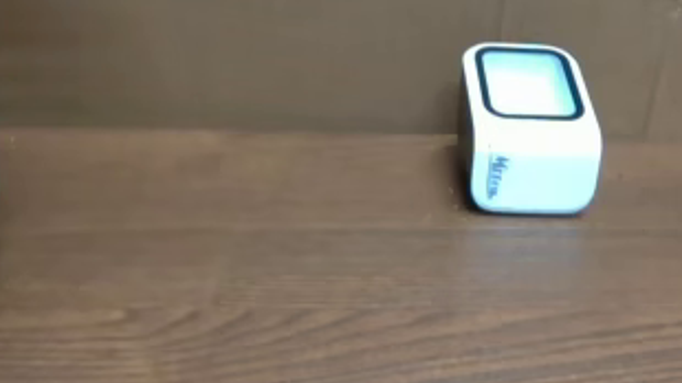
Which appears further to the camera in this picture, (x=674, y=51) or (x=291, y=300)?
(x=674, y=51)

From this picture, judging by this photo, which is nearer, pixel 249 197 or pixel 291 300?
pixel 291 300

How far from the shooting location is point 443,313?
0.406m

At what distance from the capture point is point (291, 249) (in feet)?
1.514

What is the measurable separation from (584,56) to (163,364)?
0.437 m

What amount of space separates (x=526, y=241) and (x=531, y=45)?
0.171 meters

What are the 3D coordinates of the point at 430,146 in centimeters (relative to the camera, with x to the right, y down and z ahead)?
(7.6, -3.7, 61.3)

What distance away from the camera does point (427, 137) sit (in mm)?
632

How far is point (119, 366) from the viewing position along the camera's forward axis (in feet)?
1.175

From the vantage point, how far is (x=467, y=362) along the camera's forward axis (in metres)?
0.369

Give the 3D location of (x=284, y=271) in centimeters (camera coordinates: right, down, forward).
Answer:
(-3.4, 5.0, 43.8)

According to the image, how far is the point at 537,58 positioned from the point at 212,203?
0.268m

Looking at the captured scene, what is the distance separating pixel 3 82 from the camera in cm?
61.9

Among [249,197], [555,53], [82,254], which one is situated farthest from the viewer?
[555,53]

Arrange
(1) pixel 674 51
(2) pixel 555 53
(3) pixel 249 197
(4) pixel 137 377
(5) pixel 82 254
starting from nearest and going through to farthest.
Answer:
1. (4) pixel 137 377
2. (5) pixel 82 254
3. (3) pixel 249 197
4. (2) pixel 555 53
5. (1) pixel 674 51

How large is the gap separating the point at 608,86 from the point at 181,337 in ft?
1.425

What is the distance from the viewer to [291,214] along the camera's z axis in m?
0.503

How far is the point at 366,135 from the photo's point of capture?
63.2 centimetres

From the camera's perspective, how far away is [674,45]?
1.993 ft

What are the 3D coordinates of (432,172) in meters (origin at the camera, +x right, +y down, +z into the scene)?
(0.073, -0.014, 0.569)

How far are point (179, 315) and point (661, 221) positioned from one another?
13.56 inches

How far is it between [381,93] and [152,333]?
1.052ft

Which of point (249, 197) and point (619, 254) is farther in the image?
point (249, 197)
